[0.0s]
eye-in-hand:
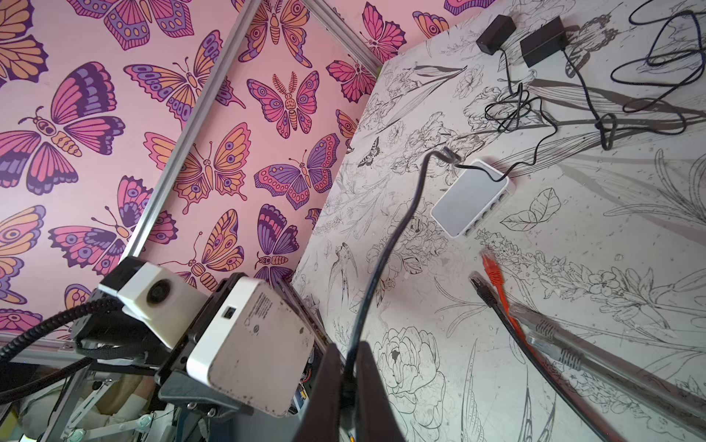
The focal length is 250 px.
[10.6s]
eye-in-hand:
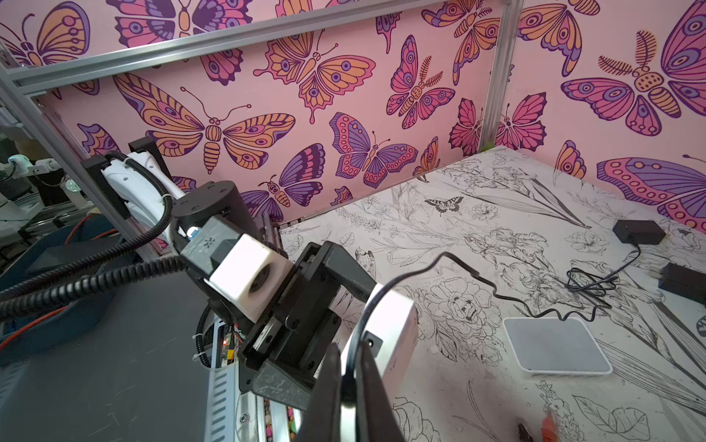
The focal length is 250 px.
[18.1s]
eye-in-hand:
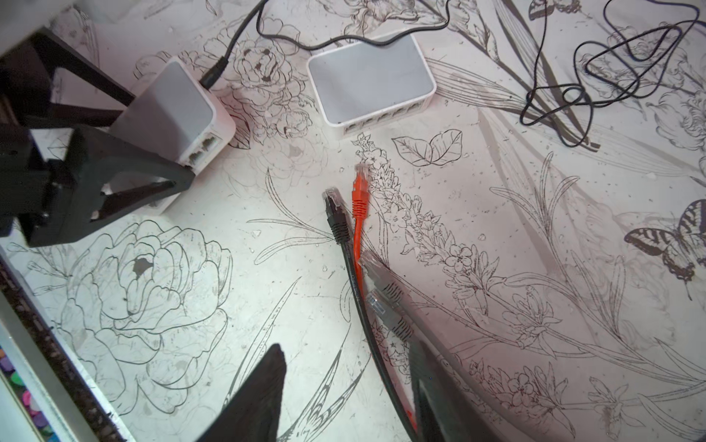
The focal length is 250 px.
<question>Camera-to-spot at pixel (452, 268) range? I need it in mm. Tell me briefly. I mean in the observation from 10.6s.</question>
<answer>Roughly 465 millimeters.</answer>
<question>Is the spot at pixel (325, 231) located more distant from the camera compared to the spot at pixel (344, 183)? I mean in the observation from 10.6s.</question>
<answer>no</answer>
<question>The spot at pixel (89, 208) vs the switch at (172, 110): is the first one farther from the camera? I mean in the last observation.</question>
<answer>no</answer>
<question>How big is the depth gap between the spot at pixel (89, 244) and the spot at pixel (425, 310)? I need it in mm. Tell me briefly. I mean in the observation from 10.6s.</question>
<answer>182 millimeters behind.</answer>
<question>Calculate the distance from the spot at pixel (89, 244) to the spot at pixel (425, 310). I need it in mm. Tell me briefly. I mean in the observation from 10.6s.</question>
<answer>769 millimeters or so.</answer>
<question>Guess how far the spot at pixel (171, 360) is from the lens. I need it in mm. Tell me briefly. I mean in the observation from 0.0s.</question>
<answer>The depth is 229 millimeters.</answer>
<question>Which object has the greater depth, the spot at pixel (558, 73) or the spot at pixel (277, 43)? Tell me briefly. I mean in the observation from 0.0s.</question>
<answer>I think the spot at pixel (277, 43).</answer>
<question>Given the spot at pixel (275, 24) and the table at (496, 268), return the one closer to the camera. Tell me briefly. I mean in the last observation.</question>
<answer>It's the table at (496, 268).</answer>
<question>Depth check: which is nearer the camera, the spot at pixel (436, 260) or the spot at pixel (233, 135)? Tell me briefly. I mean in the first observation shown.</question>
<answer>The spot at pixel (436, 260) is in front.</answer>
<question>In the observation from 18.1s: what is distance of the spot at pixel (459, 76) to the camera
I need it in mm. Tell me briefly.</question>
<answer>The camera is 245 millimeters from the spot at pixel (459, 76).</answer>
